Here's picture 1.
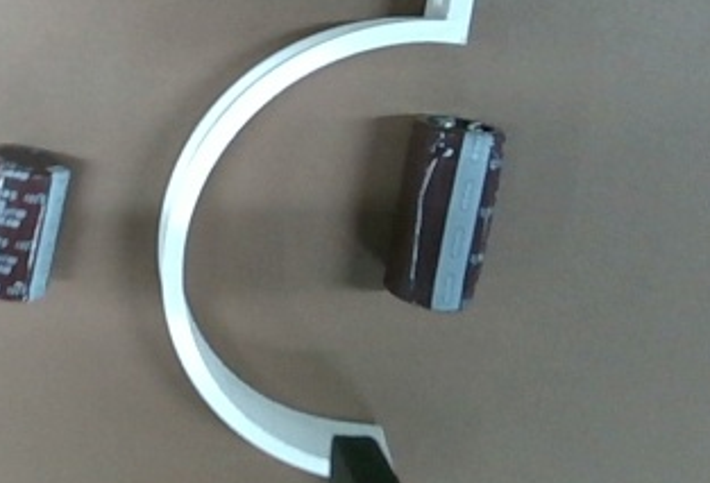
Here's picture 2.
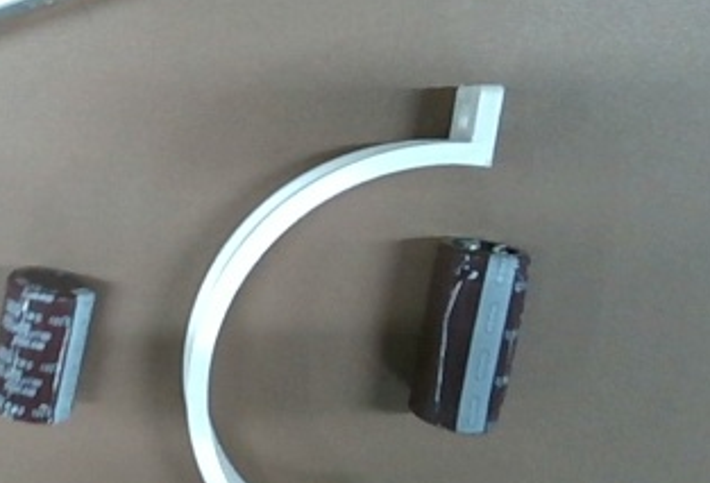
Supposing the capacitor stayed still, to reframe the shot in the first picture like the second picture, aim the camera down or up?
up

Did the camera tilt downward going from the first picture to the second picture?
no

